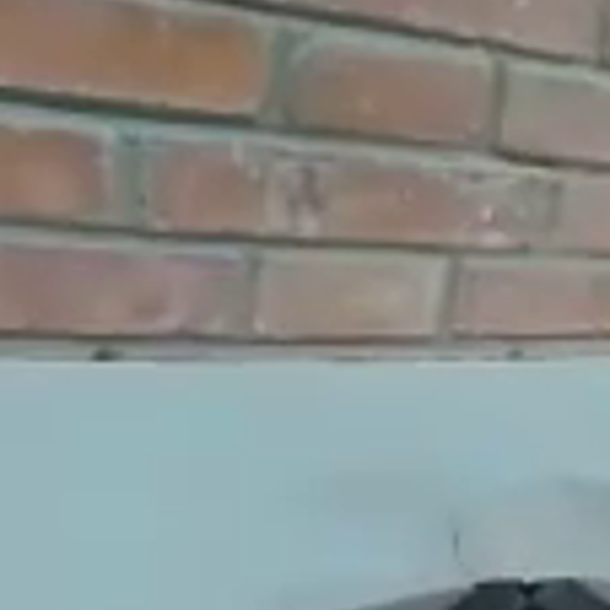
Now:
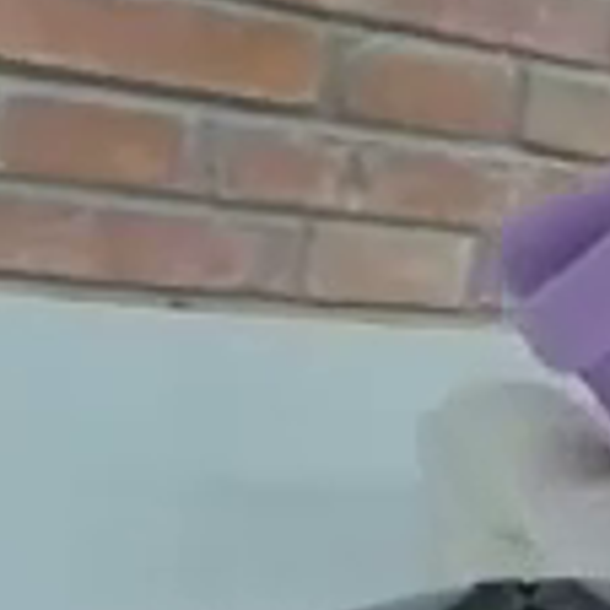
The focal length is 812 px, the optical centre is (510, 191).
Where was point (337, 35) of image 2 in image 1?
[283, 29]
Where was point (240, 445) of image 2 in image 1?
[192, 541]
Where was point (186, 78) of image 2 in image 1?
[103, 87]
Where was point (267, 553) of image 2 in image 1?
out of view
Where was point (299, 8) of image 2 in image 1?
out of view
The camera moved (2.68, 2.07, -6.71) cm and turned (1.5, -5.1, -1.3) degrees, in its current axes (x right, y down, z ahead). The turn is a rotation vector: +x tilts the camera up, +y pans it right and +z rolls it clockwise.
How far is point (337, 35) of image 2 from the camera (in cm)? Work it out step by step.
Match in image 1: (283, 29)
Lens distortion: too large to triangulate
Depth: about 46.0 cm
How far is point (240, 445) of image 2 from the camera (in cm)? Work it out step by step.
Match in image 1: (192, 541)
Lens distortion: too large to triangulate
Depth: about 35.9 cm
